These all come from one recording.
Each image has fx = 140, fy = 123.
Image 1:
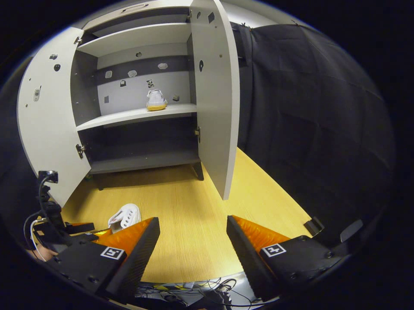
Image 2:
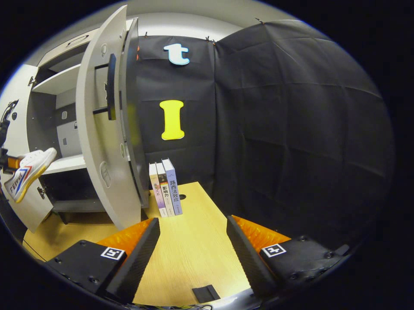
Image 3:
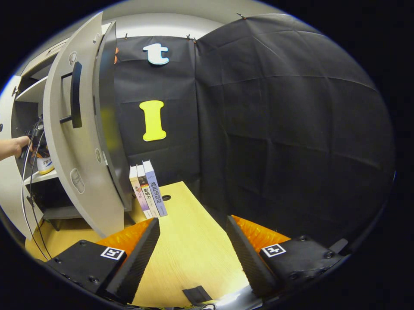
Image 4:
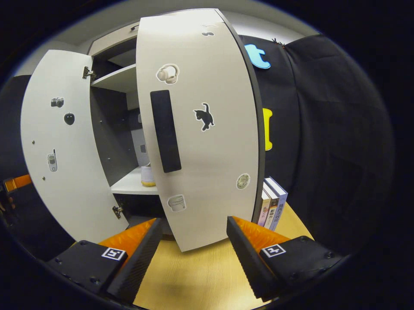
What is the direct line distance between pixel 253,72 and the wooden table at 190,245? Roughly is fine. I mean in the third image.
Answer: Straight-line distance, pixel 253,72 to the wooden table at 190,245: 89 cm.
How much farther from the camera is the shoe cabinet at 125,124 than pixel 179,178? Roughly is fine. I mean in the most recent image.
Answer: The depth of the shoe cabinet at 125,124 exceeds that of pixel 179,178 by 28 cm.
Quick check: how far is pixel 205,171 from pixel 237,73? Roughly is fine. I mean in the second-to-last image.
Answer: Pixel 237,73 lies at a distance from pixel 205,171 of about 79 cm.
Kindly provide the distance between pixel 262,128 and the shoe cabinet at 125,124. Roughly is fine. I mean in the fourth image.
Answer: The distance of pixel 262,128 from the shoe cabinet at 125,124 is about 58 cm.
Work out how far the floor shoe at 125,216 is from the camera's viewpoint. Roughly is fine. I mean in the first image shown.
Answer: Measured from the camera, the floor shoe at 125,216 is 29 cm away.
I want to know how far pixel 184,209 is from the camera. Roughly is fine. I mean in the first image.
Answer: The camera sees pixel 184,209 at a depth of 42 cm.
